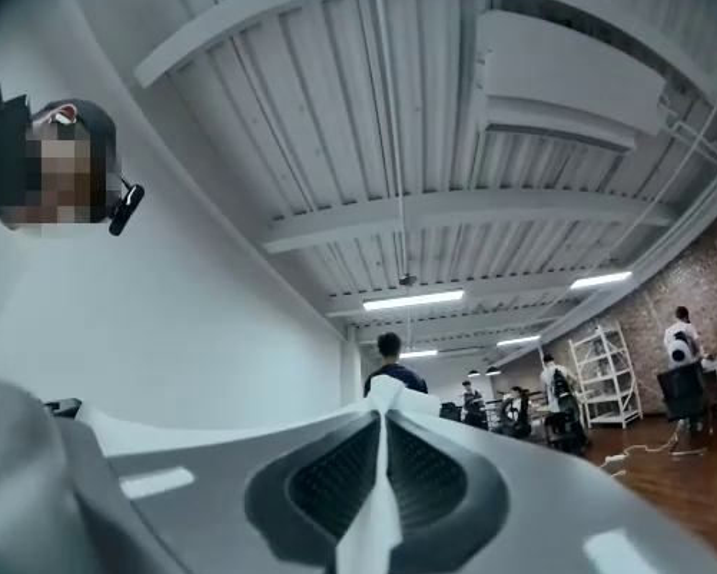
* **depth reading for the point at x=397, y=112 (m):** 1.3
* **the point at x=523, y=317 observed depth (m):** 3.8
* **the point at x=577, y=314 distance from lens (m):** 3.2
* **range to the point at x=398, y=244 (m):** 2.5
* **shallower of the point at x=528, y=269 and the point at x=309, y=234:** point at x=309, y=234
